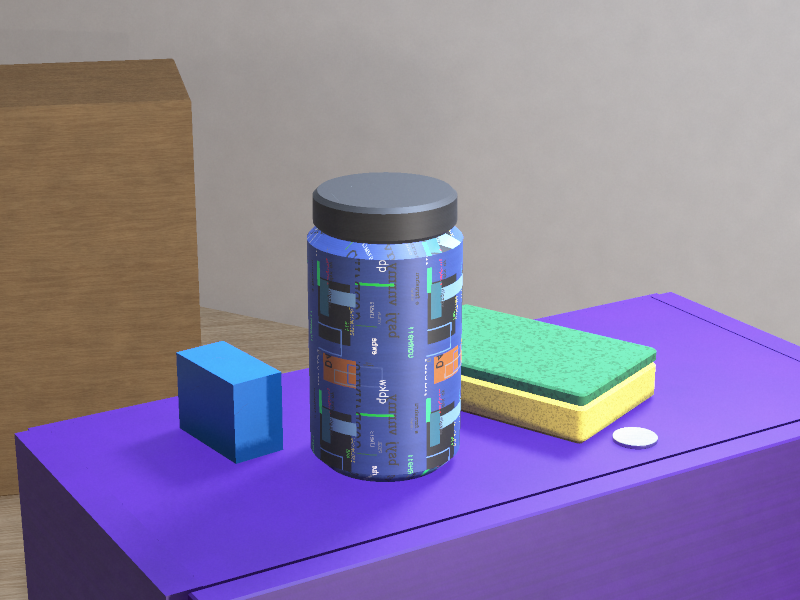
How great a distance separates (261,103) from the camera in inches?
166.18

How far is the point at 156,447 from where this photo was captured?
2.303 feet

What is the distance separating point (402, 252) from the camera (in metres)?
0.633

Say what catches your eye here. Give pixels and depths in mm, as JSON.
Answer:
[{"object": "jar", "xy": [385, 325], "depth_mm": 640}, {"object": "block", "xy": [230, 401], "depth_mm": 679}]

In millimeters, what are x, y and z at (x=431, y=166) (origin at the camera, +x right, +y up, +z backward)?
(79, 335, -4017)

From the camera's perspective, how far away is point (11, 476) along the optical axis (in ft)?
11.059

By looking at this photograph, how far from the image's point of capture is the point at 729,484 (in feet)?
2.291

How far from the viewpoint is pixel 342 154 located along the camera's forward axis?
13.583 feet

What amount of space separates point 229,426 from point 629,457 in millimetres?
173

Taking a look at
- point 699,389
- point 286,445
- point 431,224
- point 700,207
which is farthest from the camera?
point 700,207

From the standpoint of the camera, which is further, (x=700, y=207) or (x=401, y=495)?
(x=700, y=207)

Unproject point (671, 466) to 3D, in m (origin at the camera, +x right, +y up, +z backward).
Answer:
(0.116, -0.071, -0.685)

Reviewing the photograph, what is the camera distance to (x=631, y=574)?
2.238 ft

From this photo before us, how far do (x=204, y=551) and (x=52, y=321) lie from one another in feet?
9.003

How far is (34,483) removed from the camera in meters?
0.700

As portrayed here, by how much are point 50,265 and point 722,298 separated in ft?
5.050

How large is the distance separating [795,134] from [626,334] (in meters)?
2.823

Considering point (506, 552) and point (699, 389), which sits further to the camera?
point (699, 389)
